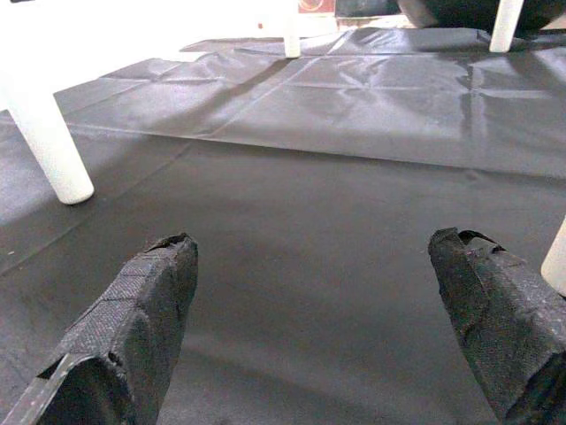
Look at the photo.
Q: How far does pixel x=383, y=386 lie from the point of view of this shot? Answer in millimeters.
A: Approx. 143 mm.
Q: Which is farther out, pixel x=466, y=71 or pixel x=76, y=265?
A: Pixel x=466, y=71.
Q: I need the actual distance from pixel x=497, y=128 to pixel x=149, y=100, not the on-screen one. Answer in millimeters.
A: Approx. 444 mm.
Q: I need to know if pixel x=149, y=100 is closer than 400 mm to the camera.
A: Nope.
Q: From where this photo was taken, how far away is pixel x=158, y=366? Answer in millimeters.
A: Approx. 72 mm.
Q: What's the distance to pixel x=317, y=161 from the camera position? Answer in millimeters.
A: Approx. 312 mm.
